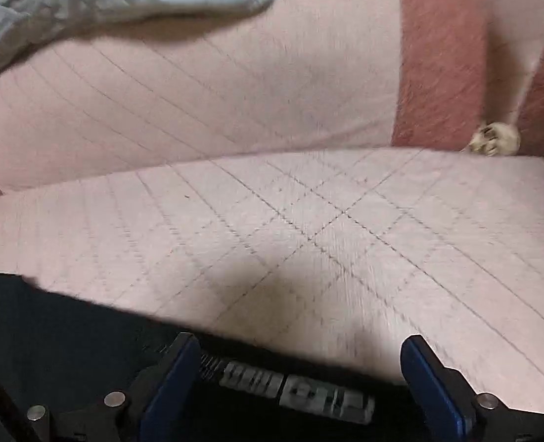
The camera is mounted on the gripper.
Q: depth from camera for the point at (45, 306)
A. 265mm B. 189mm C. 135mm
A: B
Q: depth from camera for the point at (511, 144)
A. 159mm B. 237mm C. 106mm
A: B
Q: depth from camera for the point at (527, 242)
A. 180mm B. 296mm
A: A
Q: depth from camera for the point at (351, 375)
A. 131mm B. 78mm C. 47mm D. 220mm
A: A
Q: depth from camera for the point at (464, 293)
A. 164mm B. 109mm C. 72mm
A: A
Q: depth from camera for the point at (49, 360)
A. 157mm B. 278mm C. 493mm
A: A
